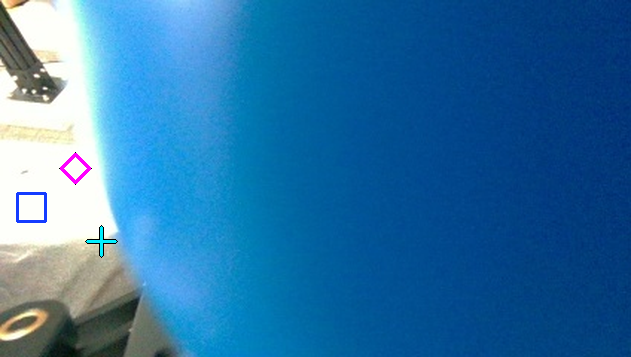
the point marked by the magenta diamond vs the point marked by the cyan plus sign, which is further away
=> point marked by the magenta diamond
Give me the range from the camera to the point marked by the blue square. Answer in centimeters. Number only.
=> 105.9
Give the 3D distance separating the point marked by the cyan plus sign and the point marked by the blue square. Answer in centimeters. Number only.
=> 92.6
